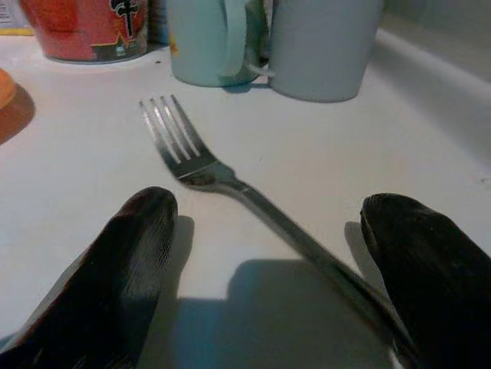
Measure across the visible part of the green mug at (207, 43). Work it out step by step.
Real size: about 7.9 cm
Opposite edges: (169, 43), (264, 43)
Apparent size = 264 - 169 = 95 px
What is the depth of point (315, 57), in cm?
22.5
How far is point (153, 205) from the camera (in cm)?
8.7
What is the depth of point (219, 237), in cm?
12.2
